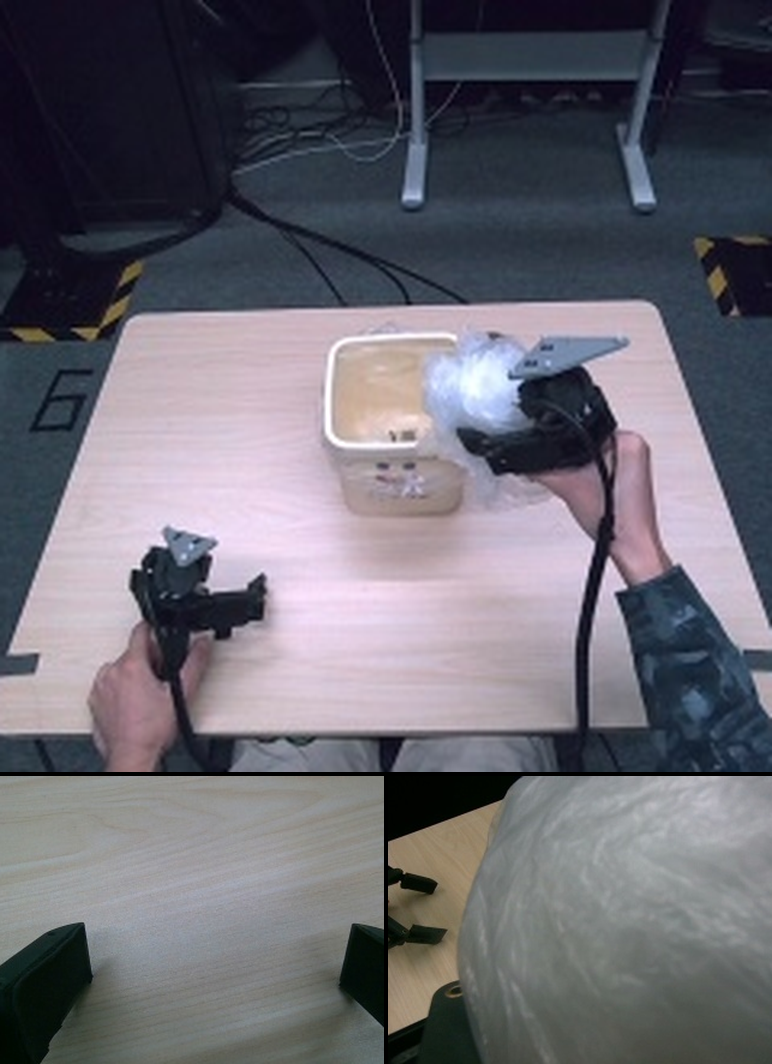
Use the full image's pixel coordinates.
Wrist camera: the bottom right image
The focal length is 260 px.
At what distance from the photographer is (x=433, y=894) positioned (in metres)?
0.410

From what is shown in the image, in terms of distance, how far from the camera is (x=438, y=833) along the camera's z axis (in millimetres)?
497

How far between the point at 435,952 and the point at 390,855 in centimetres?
23.2

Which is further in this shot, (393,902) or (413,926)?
(393,902)

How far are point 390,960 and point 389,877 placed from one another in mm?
108

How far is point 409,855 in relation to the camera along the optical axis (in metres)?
0.462

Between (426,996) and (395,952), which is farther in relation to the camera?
(395,952)

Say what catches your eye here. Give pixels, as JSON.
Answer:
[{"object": "bag", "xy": [676, 925]}]

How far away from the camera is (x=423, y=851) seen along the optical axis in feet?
1.535

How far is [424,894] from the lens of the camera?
41.0 cm

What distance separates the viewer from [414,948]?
351 millimetres

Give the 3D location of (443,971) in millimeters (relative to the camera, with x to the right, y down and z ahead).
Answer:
(-165, 62, 331)

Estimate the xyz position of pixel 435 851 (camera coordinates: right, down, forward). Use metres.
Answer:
(-0.247, -0.119, 0.467)

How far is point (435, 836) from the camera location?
491 millimetres

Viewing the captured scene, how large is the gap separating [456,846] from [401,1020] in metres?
0.298

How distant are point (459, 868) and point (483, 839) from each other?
77 millimetres

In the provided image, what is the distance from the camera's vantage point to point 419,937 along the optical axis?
12.72 inches

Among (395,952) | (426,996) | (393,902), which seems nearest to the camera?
(426,996)
